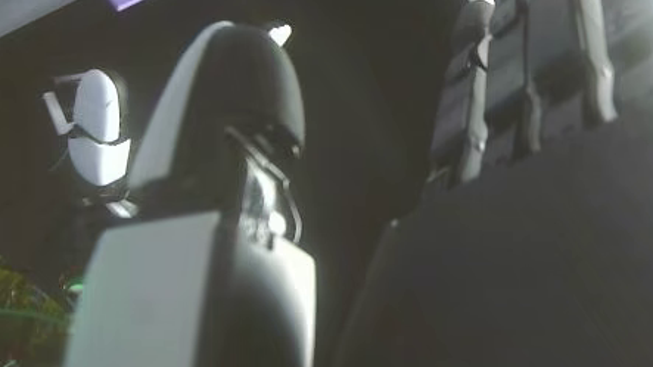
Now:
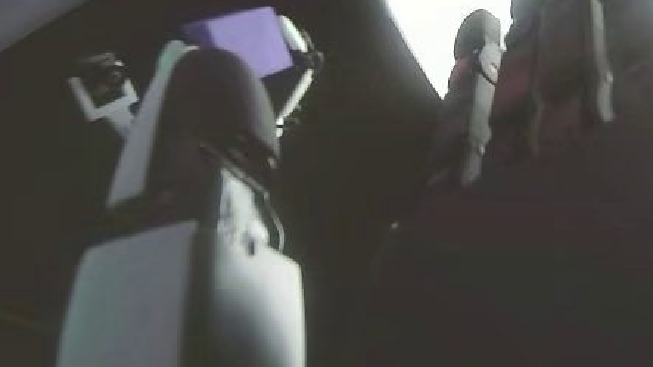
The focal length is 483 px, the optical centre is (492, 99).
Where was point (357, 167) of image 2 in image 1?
[415, 146]
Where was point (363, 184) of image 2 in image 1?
[419, 164]
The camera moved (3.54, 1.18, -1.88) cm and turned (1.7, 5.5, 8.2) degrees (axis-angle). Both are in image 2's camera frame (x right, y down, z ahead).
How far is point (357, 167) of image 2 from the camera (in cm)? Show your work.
Same point in image 1: (415, 146)
Lens distortion: small
Without the rotation = (415, 146) rotated by (-1.7, -5.5, -8.2) degrees = (375, 176)
Shift in x = 375 - 357 = 18 px
Pixels from centre = 375 - 492 = -117 px
Depth = (focal length * move right - pixels from centre * move ahead) / shift = (483 * 3.54 - (-117) * (-1.88)) / 18 = (1709.82 - 219.96) / 18 = 1489.86 / 18 = 82.8 cm
